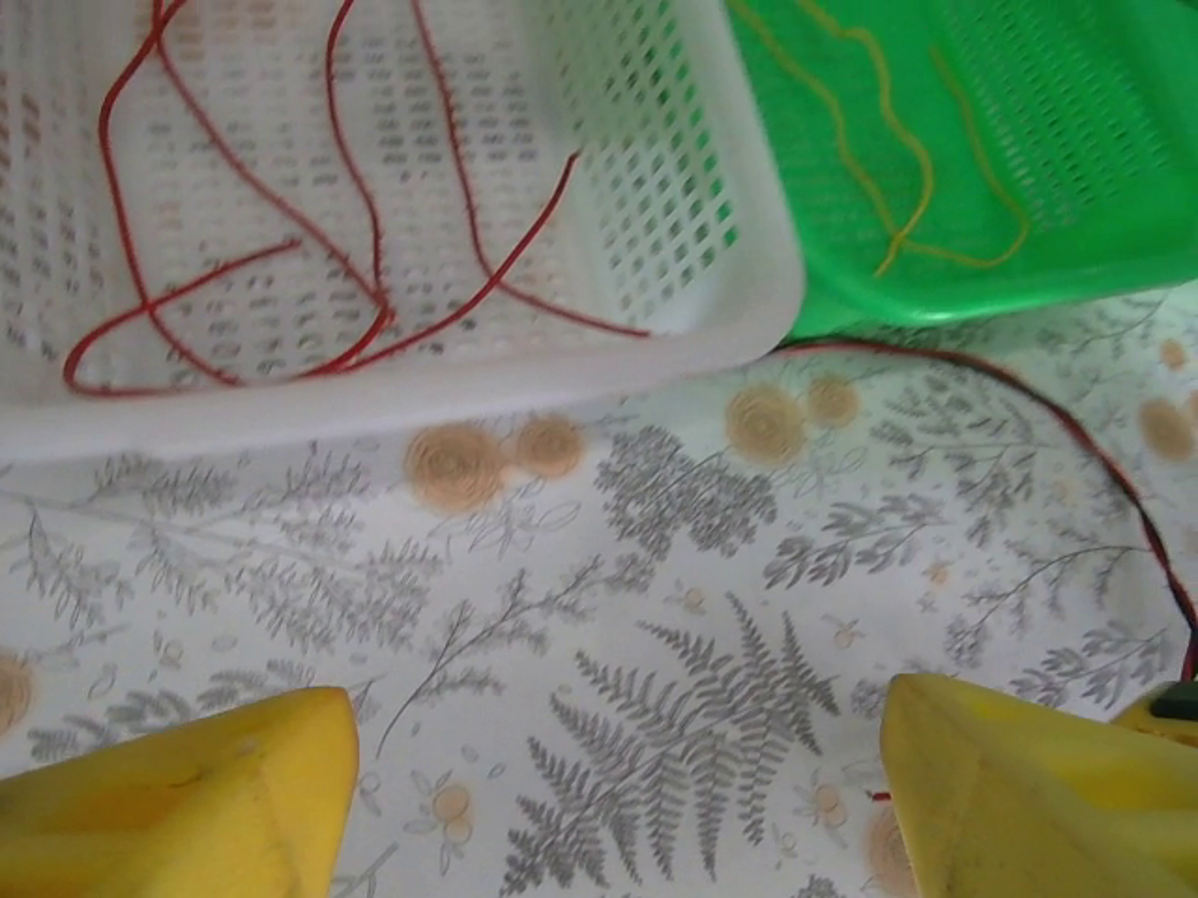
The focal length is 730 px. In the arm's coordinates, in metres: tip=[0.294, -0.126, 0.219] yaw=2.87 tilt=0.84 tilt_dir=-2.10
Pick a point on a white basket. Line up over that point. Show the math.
White basket: at (671, 242)
Going straight down, the gripper lands at: (469, 719)
Offset right in the image: about 0.066 m
Offset up in the image: about 0.182 m
Image right, in the arm's axes = (cos(yaw), sin(yaw)) = (cos(2.87), sin(2.87)) = (-0.963, 0.268)
Image up, in the arm's axes = (-sin(yaw), cos(yaw)) = (-0.268, -0.963)
Move = offset right * image right + offset up * image up = 0.066 * (-0.963, 0.268) + 0.182 * (-0.268, -0.963) = (-0.112, -0.158) m
Goal = tip + move = (0.294, -0.126) + (-0.112, -0.158) = (0.182, -0.284) m
Distance to move = sqrt((-0.112)^2 + (-0.158)^2) = 0.194 m
Lined up to begin with (within 0.02 m)? 0.194 >= 0.02, so no
